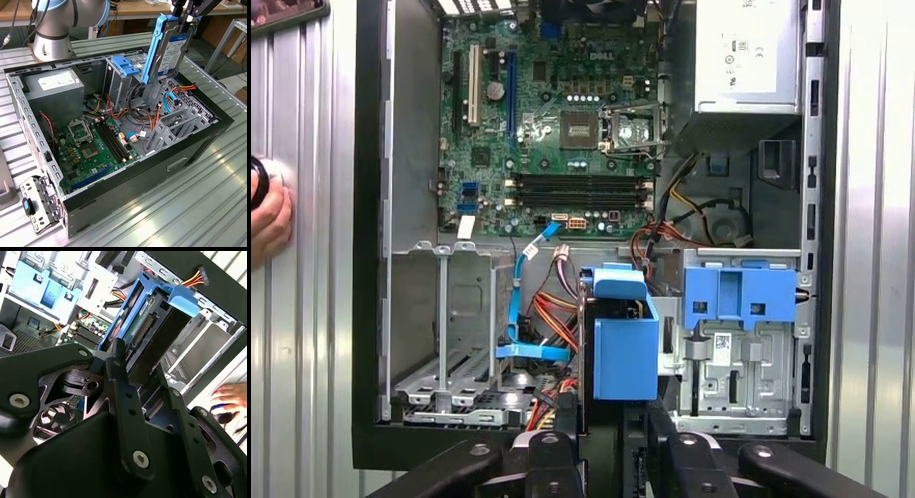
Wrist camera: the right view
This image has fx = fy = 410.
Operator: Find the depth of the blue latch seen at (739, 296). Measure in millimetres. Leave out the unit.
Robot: 305
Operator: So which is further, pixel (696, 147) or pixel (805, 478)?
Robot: pixel (696, 147)
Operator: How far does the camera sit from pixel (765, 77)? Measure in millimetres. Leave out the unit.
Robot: 310
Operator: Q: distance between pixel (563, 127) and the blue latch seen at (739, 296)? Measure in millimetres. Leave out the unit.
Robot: 265
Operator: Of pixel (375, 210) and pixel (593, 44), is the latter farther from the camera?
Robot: yep
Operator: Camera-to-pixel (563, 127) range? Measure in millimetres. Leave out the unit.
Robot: 453
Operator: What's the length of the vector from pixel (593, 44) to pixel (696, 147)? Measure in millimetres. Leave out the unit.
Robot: 166
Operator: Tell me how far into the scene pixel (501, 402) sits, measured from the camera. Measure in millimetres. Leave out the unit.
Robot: 329
